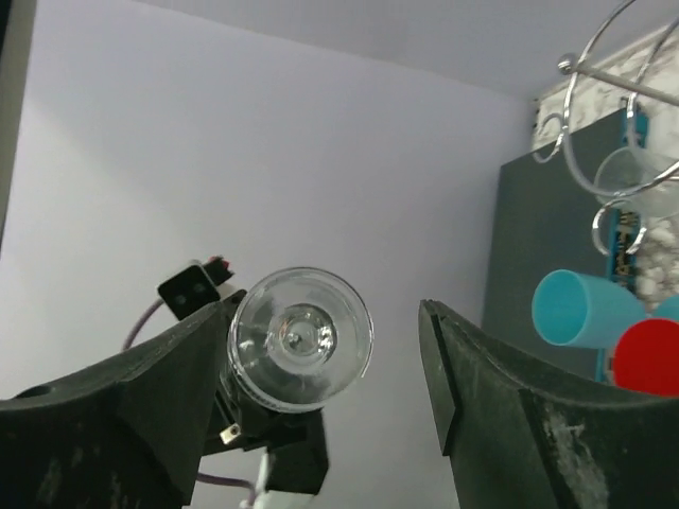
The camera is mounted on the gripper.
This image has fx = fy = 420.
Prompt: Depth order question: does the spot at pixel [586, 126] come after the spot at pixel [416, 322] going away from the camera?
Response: No

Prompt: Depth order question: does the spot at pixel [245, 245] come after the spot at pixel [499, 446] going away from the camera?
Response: Yes

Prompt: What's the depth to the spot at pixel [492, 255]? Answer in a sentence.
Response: The spot at pixel [492, 255] has a depth from the camera of 0.814 m.

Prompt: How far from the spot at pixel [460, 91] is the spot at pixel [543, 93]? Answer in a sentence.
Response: A straight line from the spot at pixel [543, 93] to the spot at pixel [460, 91] would be 0.163 m long.

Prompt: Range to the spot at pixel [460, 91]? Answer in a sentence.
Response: The camera sees the spot at pixel [460, 91] at a depth of 0.841 m.

